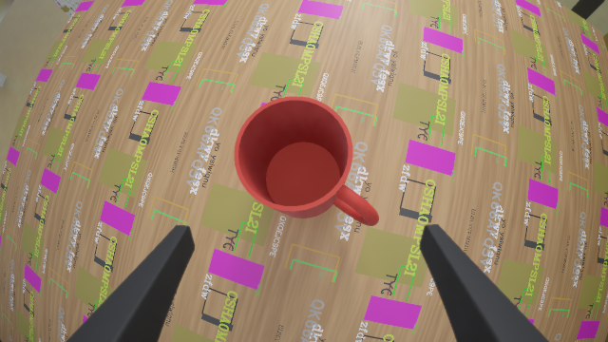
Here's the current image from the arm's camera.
Query: Find the distance between the mug at 299,160 and the camera. Use centimetres. Return JSON.
Result: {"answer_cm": 27.3}
Query: Is the point at 153,148 less than 20 cm away from where the picture was taken? Return JSON.
Result: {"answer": false}
Query: Give me the direct distance from the point at 310,287 to the point at 82,216. Use centimetres. Return JSON.
Result: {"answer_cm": 29.4}
Query: what is distance of the point at 564,310 to the camera
Use centimetres. Return JSON.
Result: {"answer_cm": 21.5}
